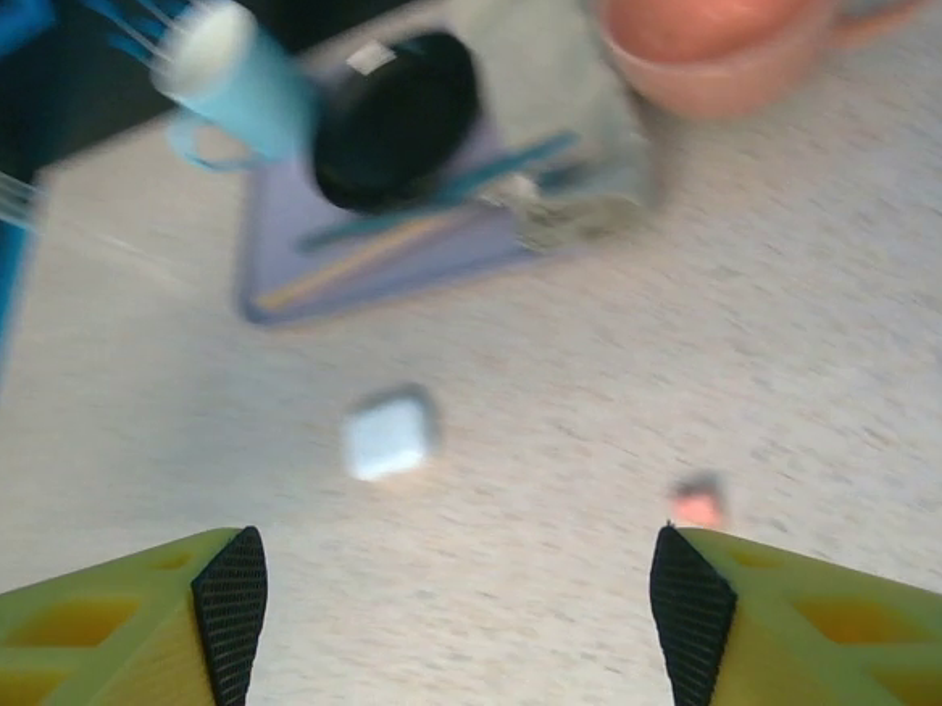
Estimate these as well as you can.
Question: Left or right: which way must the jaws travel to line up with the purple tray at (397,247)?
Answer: left

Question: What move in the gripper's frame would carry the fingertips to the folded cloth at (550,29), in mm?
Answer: right by 62 mm, then up by 64 mm, then forward by 374 mm

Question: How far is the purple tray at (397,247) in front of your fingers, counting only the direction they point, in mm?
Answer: approx. 345 mm

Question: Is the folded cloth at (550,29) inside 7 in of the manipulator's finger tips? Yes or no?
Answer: no

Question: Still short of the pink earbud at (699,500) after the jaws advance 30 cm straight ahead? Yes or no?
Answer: no

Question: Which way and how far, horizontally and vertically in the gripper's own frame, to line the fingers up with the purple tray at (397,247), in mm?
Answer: left by 37 mm, then down by 72 mm

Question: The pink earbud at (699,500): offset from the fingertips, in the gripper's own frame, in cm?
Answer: right by 11.9 cm, then down by 13.8 cm, then forward by 16.7 cm

